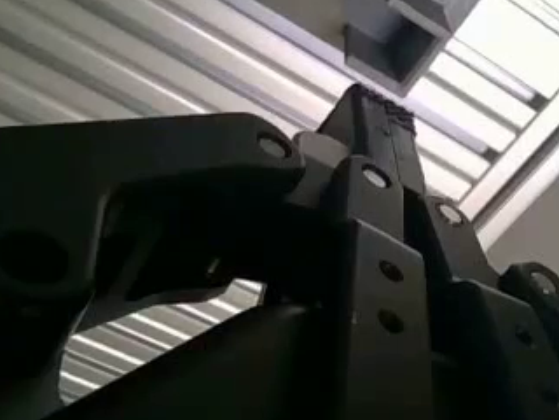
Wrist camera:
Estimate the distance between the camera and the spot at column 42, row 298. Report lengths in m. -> It's about 0.069 metres away.
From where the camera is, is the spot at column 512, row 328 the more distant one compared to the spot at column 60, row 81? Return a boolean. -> false
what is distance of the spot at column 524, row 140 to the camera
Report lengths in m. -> Its depth is about 0.371 metres.
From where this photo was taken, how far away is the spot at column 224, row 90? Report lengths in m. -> Roughly 0.366 metres from the viewpoint.
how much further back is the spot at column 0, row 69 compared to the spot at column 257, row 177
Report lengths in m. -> I'd say 0.264 metres.
